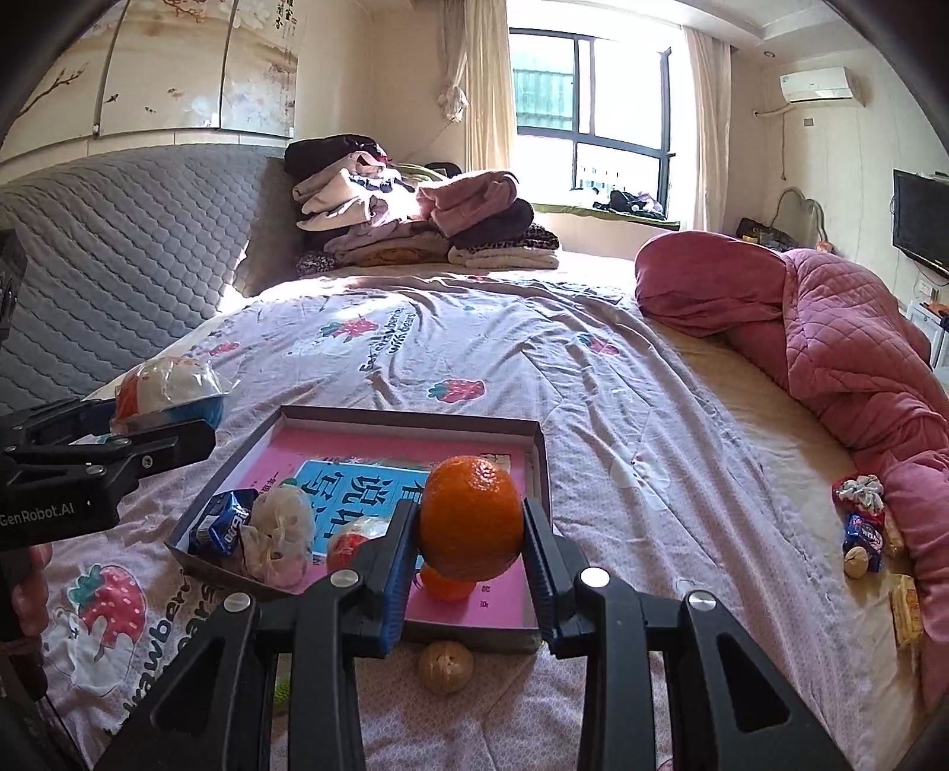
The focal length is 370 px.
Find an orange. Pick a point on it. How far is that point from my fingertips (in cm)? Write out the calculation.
Where the fingertips would meet: at (473, 515), depth ≈ 12.9 cm
Orange: at (473, 518), depth ≈ 10.0 cm
Ahead = object depth − fingertip depth = 10.0 − 12.9 = -2.9 cm
Right of the fingertips ≈ 0.0 cm
Down from the fingertips ≈ -0.7 cm
Distance = √(ahead² + right² + down²) = √((-2.9)² + 0.0² + (-0.7)²) = 3.0 cm
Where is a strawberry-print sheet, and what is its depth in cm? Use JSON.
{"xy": [660, 488], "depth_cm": 31.6}
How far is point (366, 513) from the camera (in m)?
0.29
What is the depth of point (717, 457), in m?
0.33
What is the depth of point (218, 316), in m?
0.77
